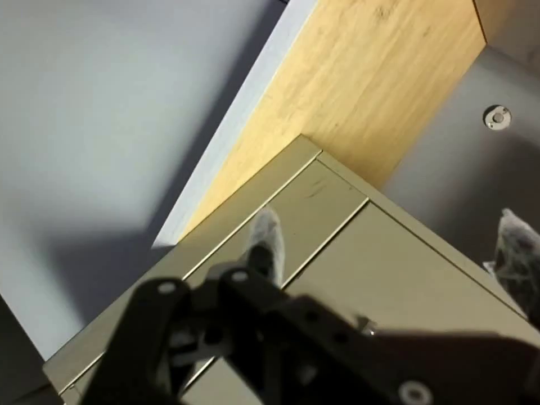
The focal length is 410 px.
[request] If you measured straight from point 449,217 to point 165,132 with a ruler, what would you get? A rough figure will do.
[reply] Approx. 45 inches
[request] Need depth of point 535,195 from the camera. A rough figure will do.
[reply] Approx. 46 inches
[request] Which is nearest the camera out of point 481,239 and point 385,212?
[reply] Point 385,212
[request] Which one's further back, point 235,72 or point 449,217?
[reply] Point 449,217
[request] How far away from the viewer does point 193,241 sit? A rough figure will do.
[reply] Approx. 19 inches
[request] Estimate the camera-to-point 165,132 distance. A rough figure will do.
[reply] Approx. 19 inches
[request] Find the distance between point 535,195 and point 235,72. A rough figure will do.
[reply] Approx. 44 inches
